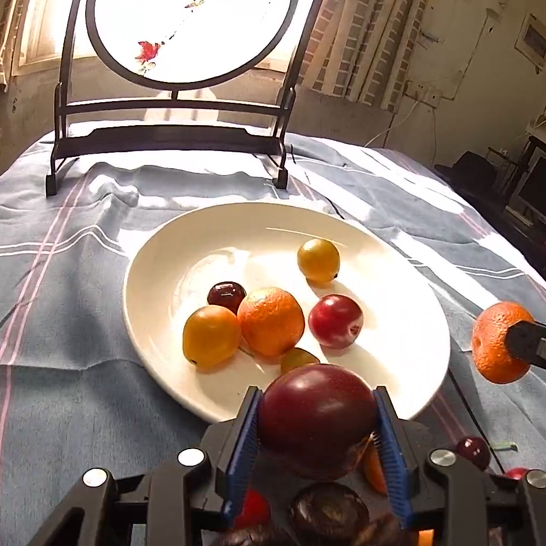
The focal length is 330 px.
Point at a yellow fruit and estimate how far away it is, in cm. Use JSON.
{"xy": [212, 336], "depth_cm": 18.8}
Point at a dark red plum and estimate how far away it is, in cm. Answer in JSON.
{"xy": [317, 419], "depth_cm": 9.4}
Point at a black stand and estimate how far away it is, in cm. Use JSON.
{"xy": [171, 137], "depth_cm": 39.7}
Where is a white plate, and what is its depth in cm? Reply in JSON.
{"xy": [160, 264], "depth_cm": 23.7}
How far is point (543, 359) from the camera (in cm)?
12.6
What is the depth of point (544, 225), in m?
1.214
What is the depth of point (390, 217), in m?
0.487
